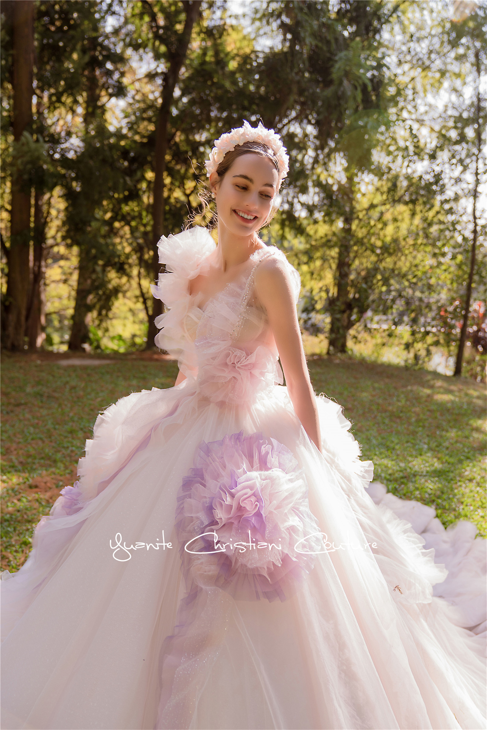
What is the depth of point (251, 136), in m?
1.312
